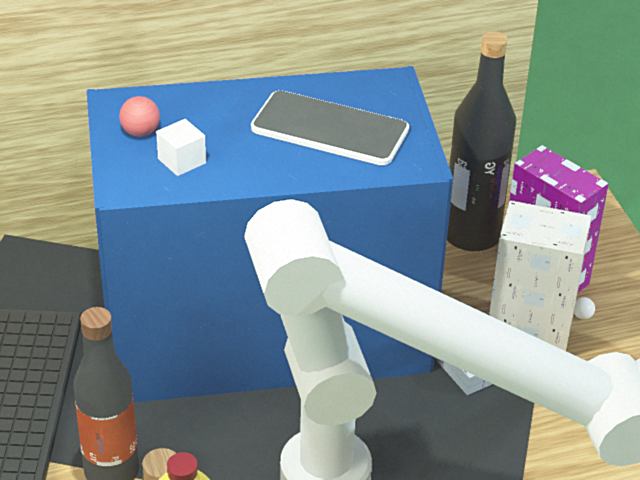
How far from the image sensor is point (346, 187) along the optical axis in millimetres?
1580

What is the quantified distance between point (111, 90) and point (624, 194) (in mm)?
1848

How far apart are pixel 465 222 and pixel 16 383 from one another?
593 millimetres

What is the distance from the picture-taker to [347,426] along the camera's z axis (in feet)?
5.155

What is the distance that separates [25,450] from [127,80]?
24.53 inches

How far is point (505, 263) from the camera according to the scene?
1733 millimetres

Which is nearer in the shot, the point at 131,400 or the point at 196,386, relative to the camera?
the point at 131,400

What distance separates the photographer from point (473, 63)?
224.5cm

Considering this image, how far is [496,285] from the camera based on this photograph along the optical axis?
1758mm

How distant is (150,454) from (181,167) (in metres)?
0.316

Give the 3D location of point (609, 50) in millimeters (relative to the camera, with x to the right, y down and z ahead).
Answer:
(713, -467, 3732)

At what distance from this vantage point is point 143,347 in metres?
1.681

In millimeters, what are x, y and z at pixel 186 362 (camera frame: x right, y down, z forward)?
(-150, 138, 1707)

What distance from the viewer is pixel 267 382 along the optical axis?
5.740 ft

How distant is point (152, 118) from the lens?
161.3 centimetres

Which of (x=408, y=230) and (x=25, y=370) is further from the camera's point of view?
(x=25, y=370)

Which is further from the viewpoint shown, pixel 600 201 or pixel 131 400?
pixel 600 201
